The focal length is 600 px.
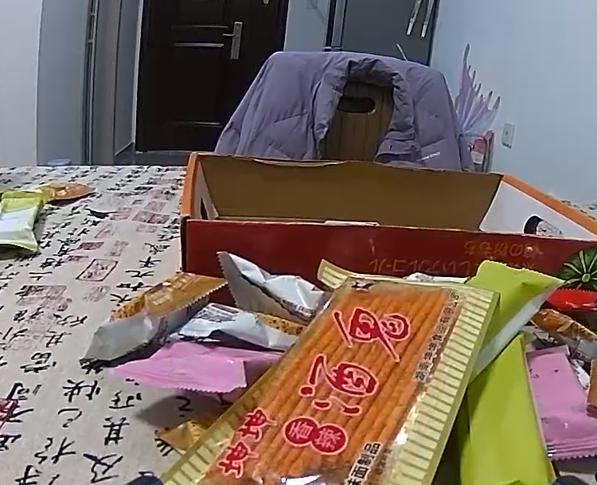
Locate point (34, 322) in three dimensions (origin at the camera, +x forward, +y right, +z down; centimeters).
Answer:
(36.7, -17.6, 4.8)

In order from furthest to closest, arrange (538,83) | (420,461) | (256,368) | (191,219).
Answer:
(538,83) > (191,219) > (256,368) > (420,461)

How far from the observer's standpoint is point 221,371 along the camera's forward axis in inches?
9.80

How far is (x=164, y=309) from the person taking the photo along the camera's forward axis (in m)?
0.296

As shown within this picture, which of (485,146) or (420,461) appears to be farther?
(485,146)

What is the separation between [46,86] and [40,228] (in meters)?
2.579

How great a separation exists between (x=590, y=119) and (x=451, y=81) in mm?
1330

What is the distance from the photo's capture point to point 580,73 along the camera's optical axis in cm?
158.5

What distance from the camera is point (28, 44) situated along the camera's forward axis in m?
2.563

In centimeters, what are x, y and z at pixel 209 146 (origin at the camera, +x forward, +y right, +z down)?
(495.9, -75.0, -82.0)

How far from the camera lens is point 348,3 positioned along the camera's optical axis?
309.1cm

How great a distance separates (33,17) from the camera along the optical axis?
2528mm

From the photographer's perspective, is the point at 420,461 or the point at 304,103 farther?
the point at 304,103

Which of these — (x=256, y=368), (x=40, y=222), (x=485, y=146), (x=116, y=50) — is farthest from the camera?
(x=116, y=50)

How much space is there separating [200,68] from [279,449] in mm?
4874

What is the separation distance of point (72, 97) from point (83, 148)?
0.418m

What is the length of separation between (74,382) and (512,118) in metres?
2.045

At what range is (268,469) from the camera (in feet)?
0.679

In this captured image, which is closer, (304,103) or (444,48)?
(304,103)

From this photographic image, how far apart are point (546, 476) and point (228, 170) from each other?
43.5 cm

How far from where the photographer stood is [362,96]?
1408 mm

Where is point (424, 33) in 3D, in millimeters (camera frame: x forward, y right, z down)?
(3139, 671, -1187)

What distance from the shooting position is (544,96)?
71.69 inches
